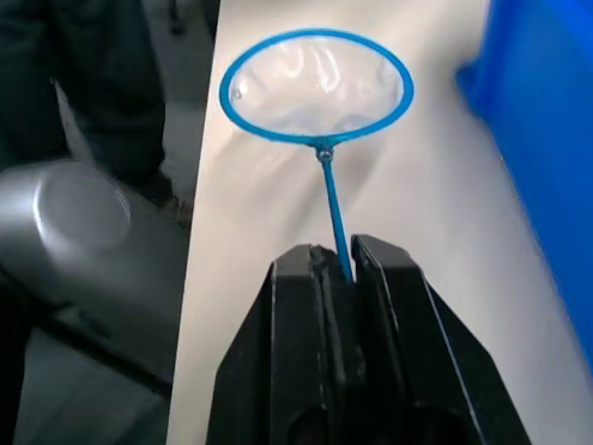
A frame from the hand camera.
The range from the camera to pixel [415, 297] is 7 centimetres.
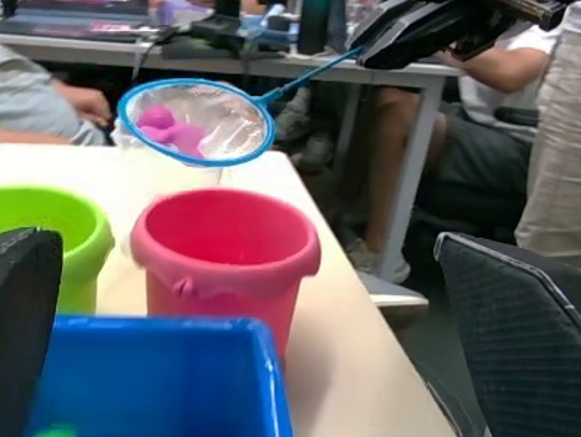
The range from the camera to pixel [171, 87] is 41 centimetres.
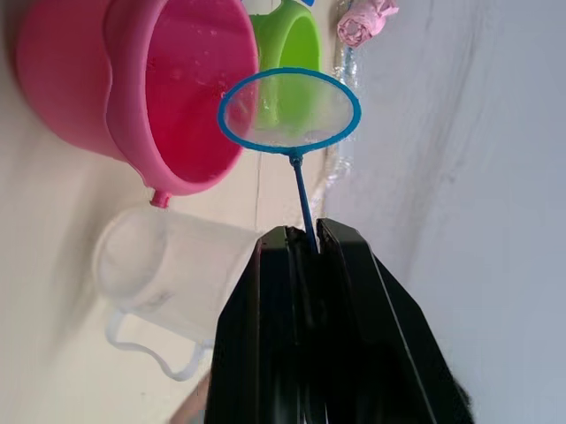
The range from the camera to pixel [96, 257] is 27 centimetres.
